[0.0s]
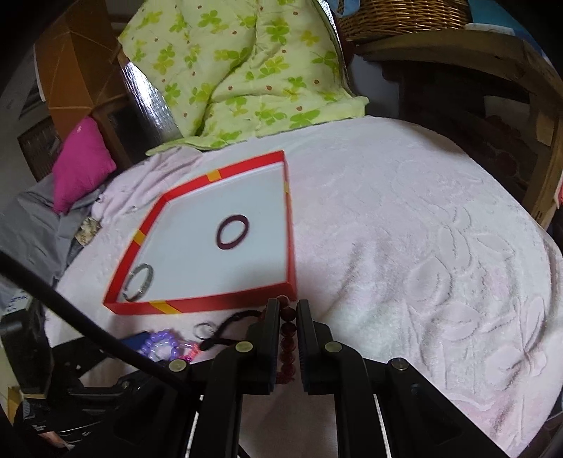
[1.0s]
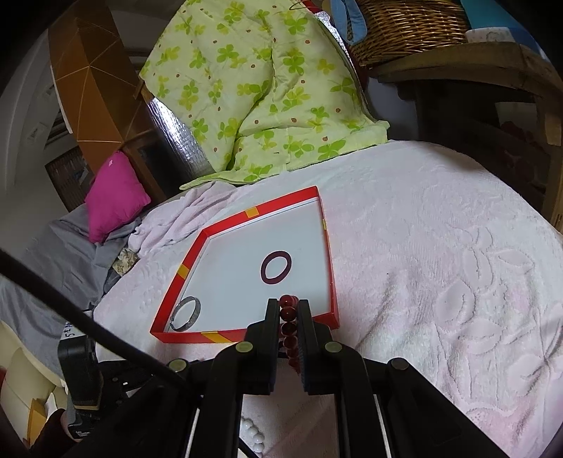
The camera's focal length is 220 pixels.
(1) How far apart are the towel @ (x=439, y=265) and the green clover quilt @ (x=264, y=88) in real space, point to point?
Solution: A straight line from the towel @ (x=439, y=265) to the green clover quilt @ (x=264, y=88) would be 0.876 meters long.
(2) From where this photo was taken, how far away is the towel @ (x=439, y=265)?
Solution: From the look of it, the towel @ (x=439, y=265) is 0.197 meters from the camera.
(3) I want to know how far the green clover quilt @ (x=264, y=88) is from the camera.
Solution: Measured from the camera, the green clover quilt @ (x=264, y=88) is 0.701 meters away.
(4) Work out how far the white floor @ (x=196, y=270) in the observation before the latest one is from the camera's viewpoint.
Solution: The distance from the camera to the white floor @ (x=196, y=270) in the observation before the latest one is 0.238 meters.
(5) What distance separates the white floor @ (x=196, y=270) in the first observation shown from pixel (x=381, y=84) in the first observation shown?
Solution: The vector from the white floor @ (x=196, y=270) in the first observation shown to pixel (x=381, y=84) in the first observation shown has a length of 1.003 meters.
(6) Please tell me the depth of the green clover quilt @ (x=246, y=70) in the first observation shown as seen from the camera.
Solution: The z-distance from the camera to the green clover quilt @ (x=246, y=70) in the first observation shown is 0.612 meters.
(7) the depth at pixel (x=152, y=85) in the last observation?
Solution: The estimated depth of pixel (x=152, y=85) in the last observation from the camera is 0.680 meters.
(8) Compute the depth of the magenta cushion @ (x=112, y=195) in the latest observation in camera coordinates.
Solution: The distance between the lens and the magenta cushion @ (x=112, y=195) in the latest observation is 0.705 meters.
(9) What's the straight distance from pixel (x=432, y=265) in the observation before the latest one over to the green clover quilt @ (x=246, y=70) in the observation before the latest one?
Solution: distance from pixel (x=432, y=265) in the observation before the latest one to the green clover quilt @ (x=246, y=70) in the observation before the latest one is roughly 0.871 meters
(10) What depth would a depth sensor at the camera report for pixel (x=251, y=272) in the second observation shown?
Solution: From the lens, pixel (x=251, y=272) in the second observation shown is about 0.309 meters away.
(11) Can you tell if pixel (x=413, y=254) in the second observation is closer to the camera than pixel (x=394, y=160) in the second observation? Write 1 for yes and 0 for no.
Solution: 1
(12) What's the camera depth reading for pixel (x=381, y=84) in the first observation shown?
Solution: Pixel (x=381, y=84) in the first observation shown has a depth from the camera of 0.675 meters.
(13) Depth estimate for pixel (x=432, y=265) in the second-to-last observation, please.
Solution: Pixel (x=432, y=265) in the second-to-last observation appears at a camera distance of 0.170 meters.
